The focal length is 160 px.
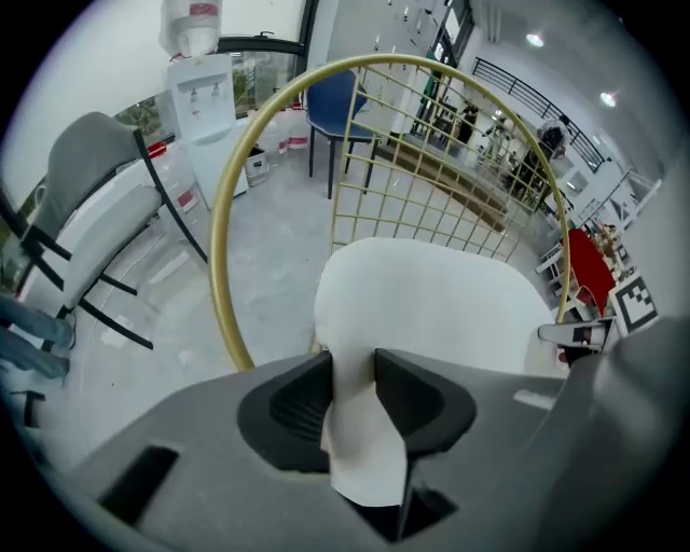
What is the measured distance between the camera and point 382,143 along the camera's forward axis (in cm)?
167.0

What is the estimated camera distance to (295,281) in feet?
2.257

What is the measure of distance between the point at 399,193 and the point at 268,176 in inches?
41.87

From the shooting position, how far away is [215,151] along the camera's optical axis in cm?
58.9

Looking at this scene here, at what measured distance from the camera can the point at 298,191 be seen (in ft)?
3.364

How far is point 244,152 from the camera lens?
90mm

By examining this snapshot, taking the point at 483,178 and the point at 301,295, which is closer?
the point at 301,295

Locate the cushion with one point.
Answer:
[431, 314]

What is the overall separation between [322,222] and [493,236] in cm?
169.3

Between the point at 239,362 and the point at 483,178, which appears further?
the point at 483,178

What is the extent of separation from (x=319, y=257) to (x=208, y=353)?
0.621m

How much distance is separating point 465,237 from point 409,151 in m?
1.407

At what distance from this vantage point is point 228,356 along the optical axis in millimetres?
476

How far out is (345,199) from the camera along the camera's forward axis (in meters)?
1.076

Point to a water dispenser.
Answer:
(198, 81)

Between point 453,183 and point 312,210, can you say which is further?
point 453,183

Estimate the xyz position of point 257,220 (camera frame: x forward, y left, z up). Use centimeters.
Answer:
(82.6, 51.5, 30.1)

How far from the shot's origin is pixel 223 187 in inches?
3.47

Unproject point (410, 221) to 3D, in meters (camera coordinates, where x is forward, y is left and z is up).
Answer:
(1.108, -0.443, 0.378)
